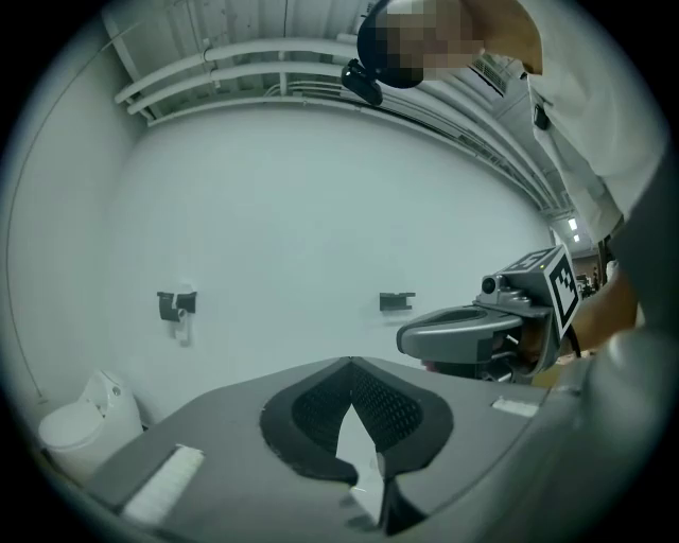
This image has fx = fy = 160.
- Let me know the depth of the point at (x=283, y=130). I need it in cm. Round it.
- 85 cm
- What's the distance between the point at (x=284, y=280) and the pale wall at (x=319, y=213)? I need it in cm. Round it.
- 39 cm
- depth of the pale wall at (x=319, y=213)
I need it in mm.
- 821 mm
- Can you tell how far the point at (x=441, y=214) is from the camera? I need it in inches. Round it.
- 40 in
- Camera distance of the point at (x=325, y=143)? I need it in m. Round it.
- 0.89 m
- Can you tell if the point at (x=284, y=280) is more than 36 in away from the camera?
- no
